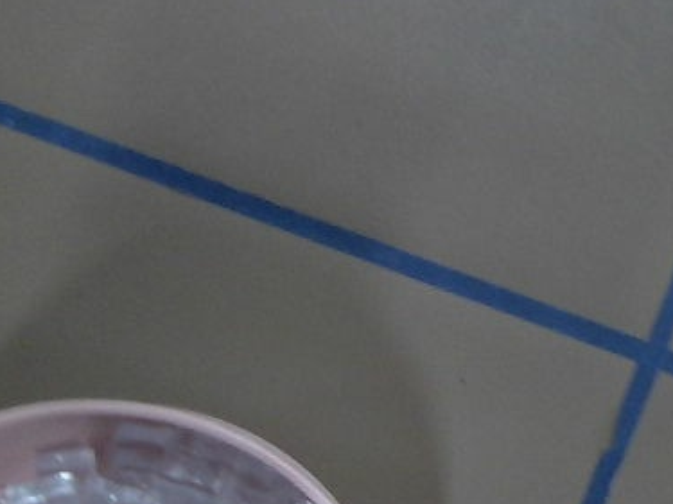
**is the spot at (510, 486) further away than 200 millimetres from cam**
yep

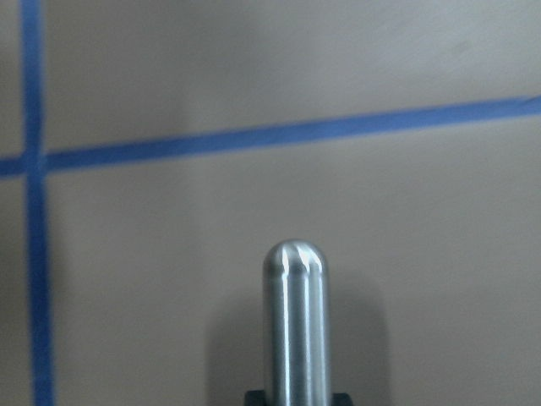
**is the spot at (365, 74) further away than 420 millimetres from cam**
nope

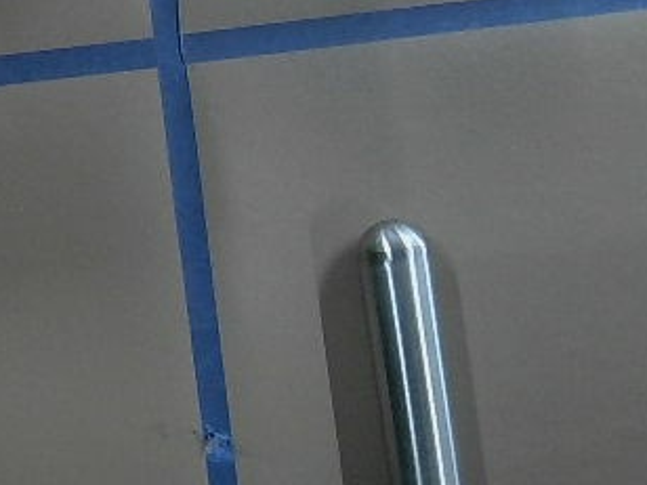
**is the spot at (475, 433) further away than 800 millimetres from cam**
nope

